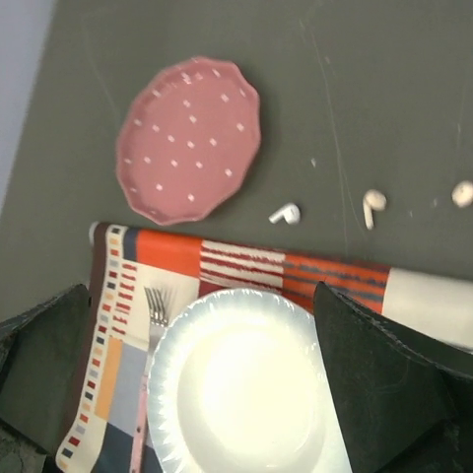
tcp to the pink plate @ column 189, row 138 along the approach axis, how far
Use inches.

approximately 11.8 inches

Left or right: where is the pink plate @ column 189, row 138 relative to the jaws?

left

